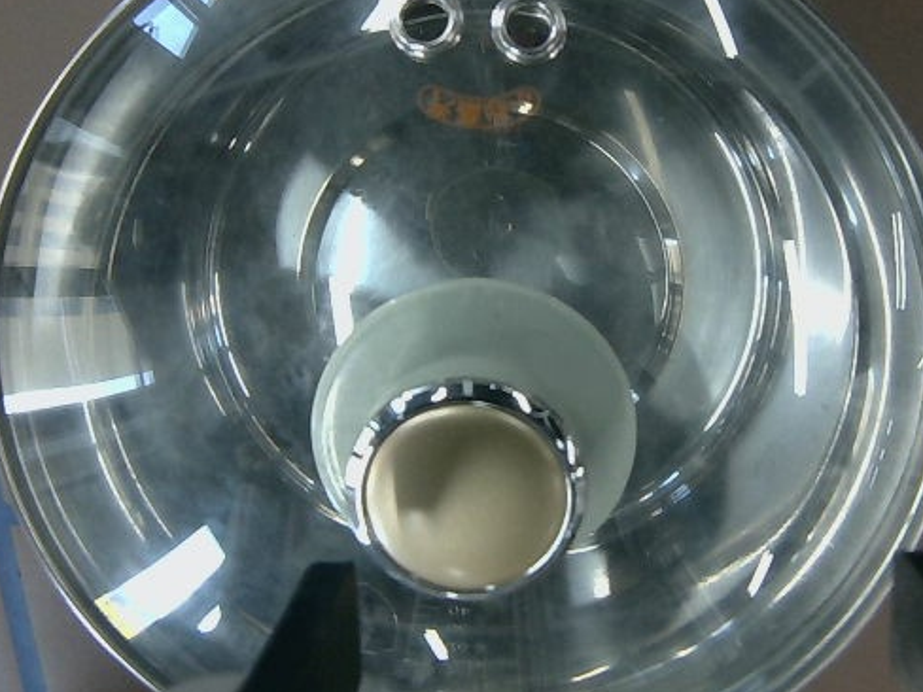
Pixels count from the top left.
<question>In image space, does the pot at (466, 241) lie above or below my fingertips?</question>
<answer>Above.</answer>
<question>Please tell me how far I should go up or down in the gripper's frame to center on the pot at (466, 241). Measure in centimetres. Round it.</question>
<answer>Up 5 centimetres.</answer>
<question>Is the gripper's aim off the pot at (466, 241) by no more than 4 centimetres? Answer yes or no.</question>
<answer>No.</answer>
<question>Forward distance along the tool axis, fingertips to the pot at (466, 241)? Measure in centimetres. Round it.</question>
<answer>About 14 centimetres.</answer>
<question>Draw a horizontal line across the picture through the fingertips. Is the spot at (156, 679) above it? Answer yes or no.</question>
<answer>No.</answer>
